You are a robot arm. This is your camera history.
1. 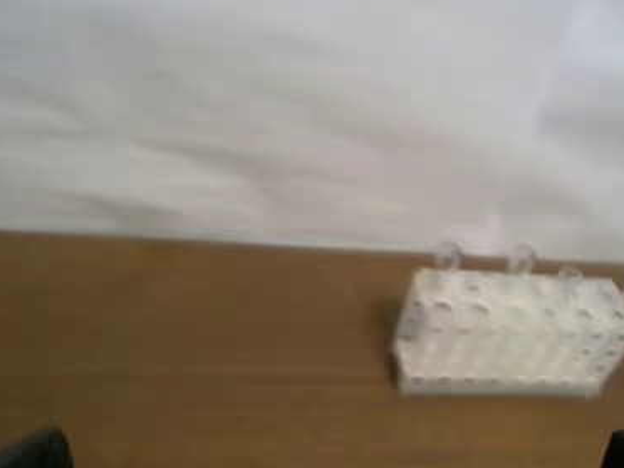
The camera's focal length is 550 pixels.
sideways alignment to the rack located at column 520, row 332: 12.5 cm right
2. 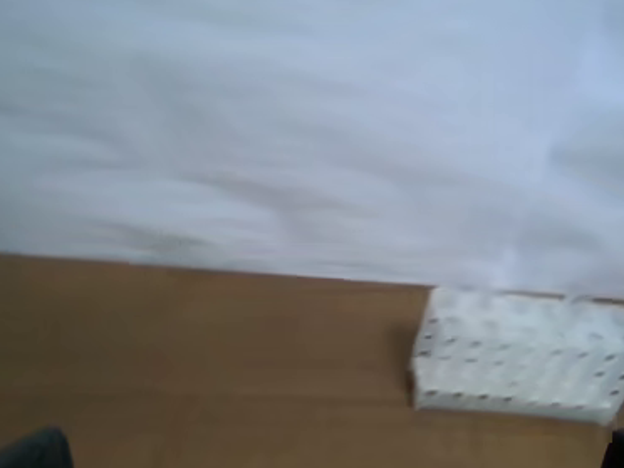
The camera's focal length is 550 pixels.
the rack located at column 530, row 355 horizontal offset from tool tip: 14.0 cm right
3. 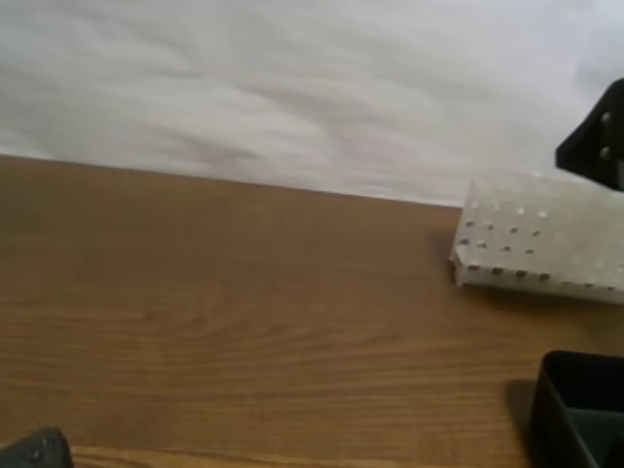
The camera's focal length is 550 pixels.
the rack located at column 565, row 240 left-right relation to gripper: right
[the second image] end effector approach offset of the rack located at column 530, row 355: 29.3 cm
